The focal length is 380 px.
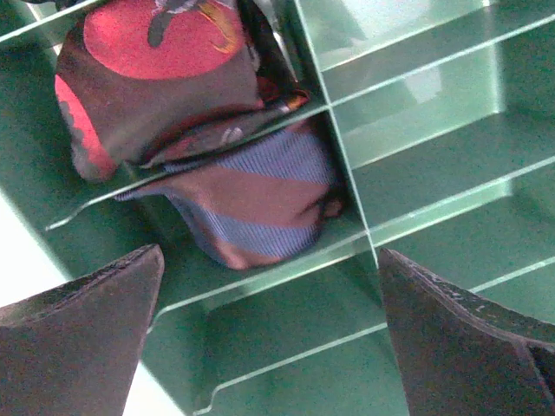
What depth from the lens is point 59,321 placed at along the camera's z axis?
0.082 m

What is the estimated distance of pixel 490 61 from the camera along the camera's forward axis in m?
0.206

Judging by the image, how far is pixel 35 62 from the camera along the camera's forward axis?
17.4 centimetres

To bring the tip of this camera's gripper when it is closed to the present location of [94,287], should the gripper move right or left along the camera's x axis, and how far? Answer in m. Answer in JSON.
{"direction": "left", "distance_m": 0.044}

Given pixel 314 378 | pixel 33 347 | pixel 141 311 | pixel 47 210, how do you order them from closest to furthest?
pixel 33 347 < pixel 141 311 < pixel 47 210 < pixel 314 378

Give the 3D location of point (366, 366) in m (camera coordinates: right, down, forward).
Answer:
(0.057, 0.101, 0.237)

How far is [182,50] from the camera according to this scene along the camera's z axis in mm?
131

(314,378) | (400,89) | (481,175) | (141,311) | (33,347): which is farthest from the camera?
(314,378)

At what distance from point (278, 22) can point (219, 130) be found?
0.081 m

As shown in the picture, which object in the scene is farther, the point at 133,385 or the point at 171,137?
the point at 133,385

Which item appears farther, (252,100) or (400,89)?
(400,89)

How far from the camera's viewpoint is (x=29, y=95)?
0.164 meters

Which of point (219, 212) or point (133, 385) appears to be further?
point (133, 385)

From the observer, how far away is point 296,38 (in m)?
0.173

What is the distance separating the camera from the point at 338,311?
8.63 inches

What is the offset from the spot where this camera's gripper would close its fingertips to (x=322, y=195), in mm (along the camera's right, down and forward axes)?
(23, -24, 19)

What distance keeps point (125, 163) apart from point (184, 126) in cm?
2.9

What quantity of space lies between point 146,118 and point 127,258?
5.1 cm

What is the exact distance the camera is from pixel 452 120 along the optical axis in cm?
21.8

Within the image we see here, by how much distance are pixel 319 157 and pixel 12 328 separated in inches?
4.81

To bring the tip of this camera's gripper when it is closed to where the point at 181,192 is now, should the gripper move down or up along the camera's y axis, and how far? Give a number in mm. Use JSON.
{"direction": "up", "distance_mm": 24}

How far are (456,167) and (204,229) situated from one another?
0.133 meters

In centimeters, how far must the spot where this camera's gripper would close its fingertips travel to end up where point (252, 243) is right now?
1.8

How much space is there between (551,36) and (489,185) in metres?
0.076

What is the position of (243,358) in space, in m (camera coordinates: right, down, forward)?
(-0.020, 0.087, 0.216)

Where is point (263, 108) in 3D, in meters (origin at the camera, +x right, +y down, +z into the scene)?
(-0.005, -0.038, 0.144)

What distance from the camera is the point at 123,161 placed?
14.8 cm
